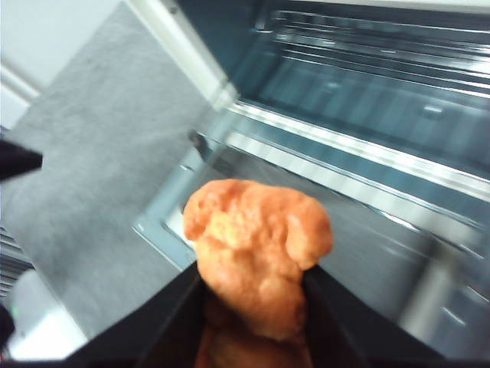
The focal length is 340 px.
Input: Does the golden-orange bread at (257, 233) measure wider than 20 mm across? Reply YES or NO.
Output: YES
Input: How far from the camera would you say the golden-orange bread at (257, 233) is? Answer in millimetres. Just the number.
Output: 94
